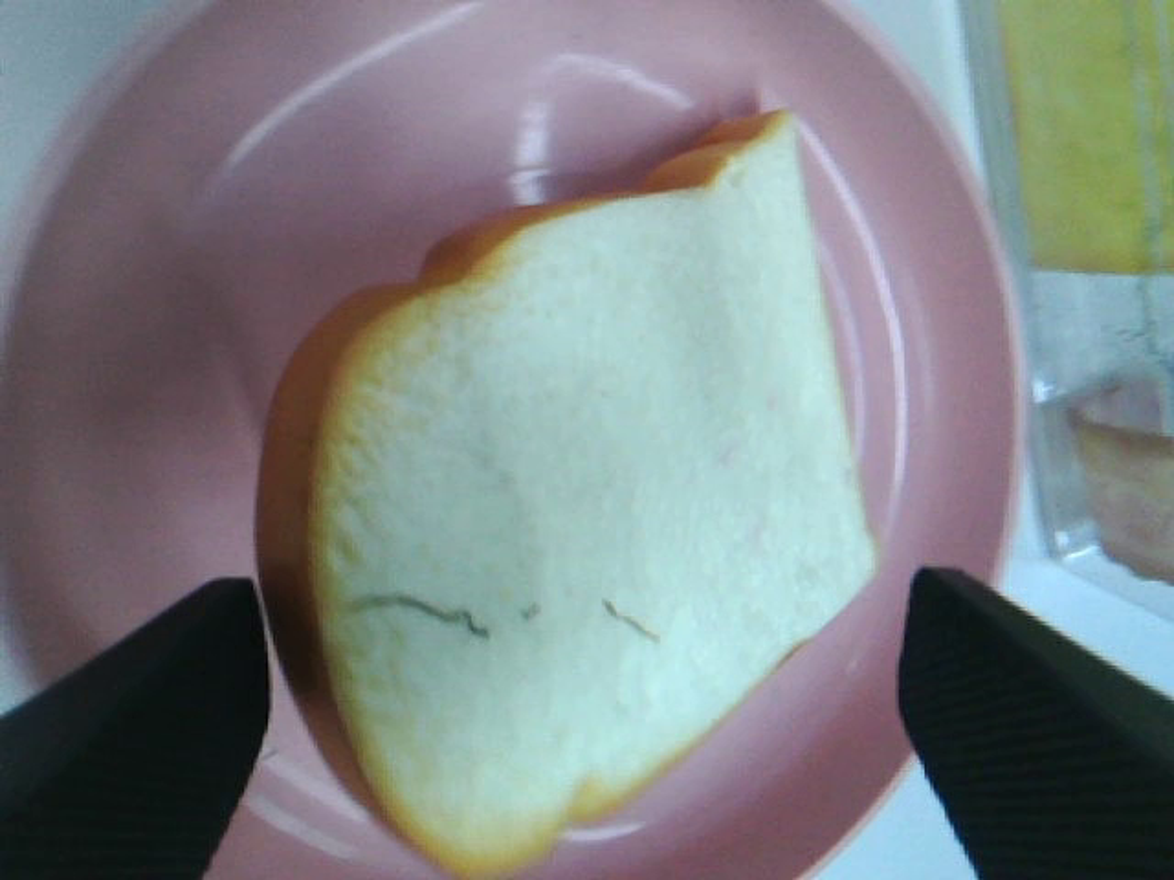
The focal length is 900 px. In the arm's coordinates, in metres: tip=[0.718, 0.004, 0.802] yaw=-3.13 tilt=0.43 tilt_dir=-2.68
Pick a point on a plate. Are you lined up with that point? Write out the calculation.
Plate: at (270, 160)
Spot straight below the gripper: (454, 504)
Offset right in the image ≈ -0.031 m
Offset up in the image ≈ 0.064 m
Image right, in the arm's axes = (cos(yaw), sin(yaw)) = (cos(-3.13), sin(-3.13)) = (-1.000, -0.012)
Image up, in the arm's axes = (-sin(yaw), cos(yaw)) = (0.012, -1.000)
Move = offset right × image right + offset up × image up = -0.031 × (-1.000, -0.012) + 0.064 × (0.012, -1.000) = (0.032, -0.064) m
New position = tip + move = (0.718, 0.004) + (0.032, -0.064) = (0.750, -0.060) m
Length of the move = √(0.032² + (-0.064)²) = 0.072 m
Lined up (within 0.02 m)? 0.072 ≥ 0.02, so no
